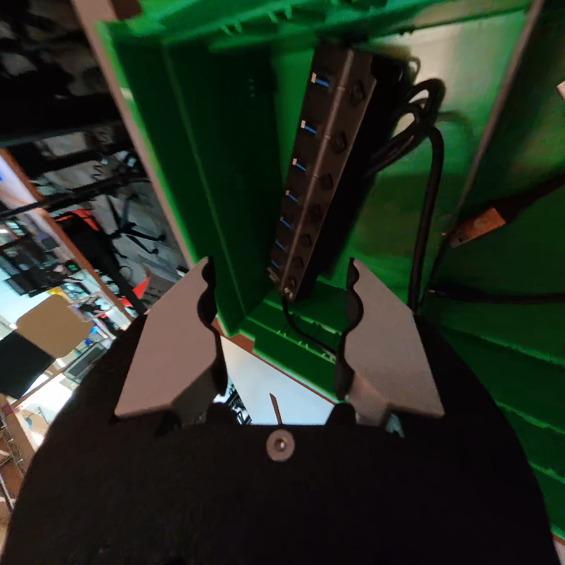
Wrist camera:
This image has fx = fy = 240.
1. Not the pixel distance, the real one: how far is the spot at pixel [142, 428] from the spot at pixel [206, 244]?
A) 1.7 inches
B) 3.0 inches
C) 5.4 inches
C
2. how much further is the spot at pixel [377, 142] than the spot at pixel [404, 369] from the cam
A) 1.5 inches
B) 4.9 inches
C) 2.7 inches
C
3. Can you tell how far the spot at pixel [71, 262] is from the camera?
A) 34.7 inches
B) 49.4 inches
B
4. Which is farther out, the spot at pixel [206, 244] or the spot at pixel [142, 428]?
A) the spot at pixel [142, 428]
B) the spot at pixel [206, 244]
B
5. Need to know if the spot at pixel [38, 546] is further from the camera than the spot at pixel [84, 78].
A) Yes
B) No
B
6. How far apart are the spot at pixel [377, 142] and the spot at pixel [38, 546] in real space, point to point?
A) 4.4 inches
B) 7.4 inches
B
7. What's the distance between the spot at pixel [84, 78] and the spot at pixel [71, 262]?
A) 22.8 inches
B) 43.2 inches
B
